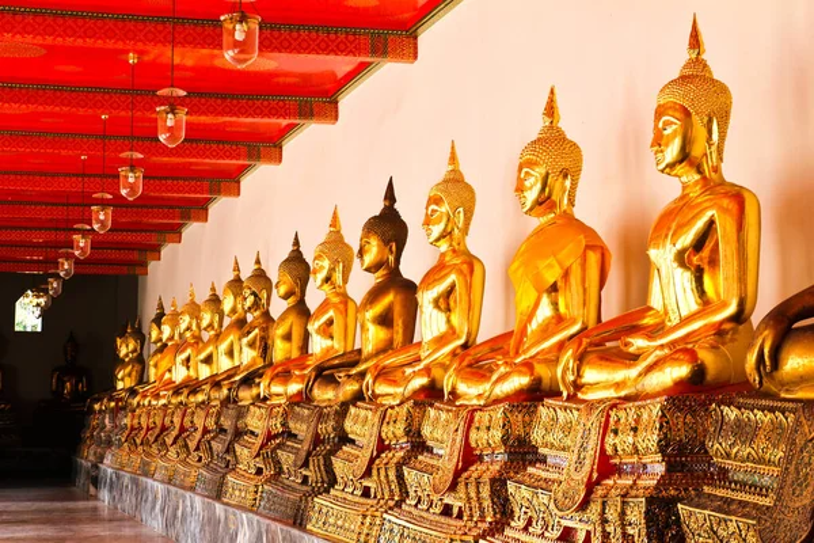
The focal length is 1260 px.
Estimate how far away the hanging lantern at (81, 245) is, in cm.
1095.3
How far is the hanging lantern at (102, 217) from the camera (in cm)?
1000.8
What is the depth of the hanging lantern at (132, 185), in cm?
854.7
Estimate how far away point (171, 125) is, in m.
6.797
